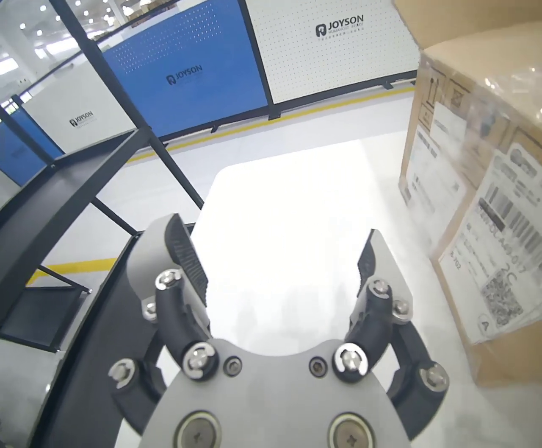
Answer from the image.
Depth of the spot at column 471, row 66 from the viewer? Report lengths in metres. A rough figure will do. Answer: Roughly 0.12 m
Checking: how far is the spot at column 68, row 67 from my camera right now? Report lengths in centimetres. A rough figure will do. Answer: Roughly 173 cm
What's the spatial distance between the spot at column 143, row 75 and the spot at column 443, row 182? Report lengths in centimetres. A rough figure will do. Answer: Roughly 267 cm
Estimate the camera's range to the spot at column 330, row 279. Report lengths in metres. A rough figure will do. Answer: Roughly 0.23 m
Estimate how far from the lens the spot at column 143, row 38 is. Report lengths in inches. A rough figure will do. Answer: Roughly 66 in
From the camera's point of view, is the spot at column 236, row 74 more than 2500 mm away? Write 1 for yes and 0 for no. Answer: 0
